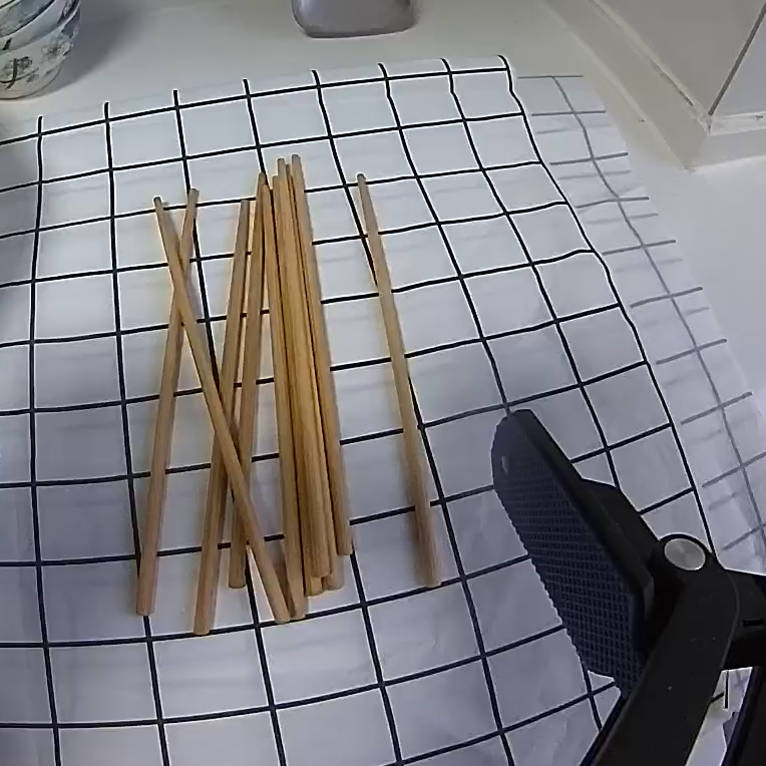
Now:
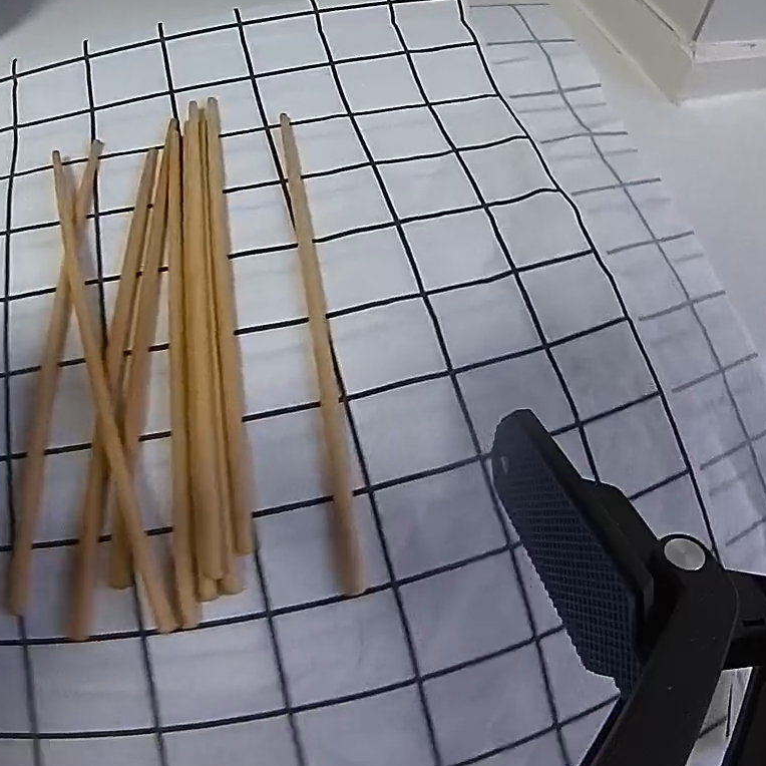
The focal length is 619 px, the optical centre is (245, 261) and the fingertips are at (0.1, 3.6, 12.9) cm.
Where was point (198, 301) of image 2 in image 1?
[298, 340]
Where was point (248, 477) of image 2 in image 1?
[345, 491]
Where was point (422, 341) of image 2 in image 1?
[482, 379]
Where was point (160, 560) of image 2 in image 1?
[274, 563]
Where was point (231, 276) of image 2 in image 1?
[323, 319]
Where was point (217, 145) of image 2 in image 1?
[304, 200]
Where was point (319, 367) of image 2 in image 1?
[400, 400]
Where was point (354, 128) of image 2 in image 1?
[421, 190]
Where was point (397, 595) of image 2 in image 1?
[465, 587]
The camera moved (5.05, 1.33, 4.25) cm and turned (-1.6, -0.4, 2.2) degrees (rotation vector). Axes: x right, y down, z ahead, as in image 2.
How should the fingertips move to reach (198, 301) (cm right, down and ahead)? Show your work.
In image 1: (298, 340)
Lens distortion: small
With the camera's turn undone = (298, 340) rotated by (1.6, 0.4, -2.2) degrees = (305, 320)
Shift in x = 305 - 198 = 107 px
Pixels from centre = 305 - 245 = 60 px
Depth = (focal length · move right - pixels from centre · move ahead) / shift = (619 · 5.05 - 60 · 4.25) / 107 = (3125.95 - 255) / 107 = 2870.95 / 107 = 26.8 cm
Right of the camera = (x - centre x) · depth / focal length = (198 - 245) · 26.8 / 619 = -2.0 cm
Down from the camera = (y - centre y) · depth / focal length = (301 - 261) · 26.8 / 619 = 1.7 cm
From the fingertips = (right, down, depth) - fingertips = (-2.0, 1.7, 26.8) - (0.1, 3.6, 12.9) = (-2.1, -1.9, 13.9) cm
Between the fingers? no
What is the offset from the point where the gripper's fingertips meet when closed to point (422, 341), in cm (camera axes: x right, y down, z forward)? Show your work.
In image 1: (482, 379)
Lens distortion: too large to triangulate
Depth ≈ 25.6 cm
Right of the camera ≈ 7.6 cm
Down from the camera ≈ 3.4 cm
From the fingertips = (right, down, depth) - fingertips = (7.6, 3.4, 25.6) - (0.1, 3.6, 12.9) = (7.5, -0.2, 12.7) cm
Between the fingers? no
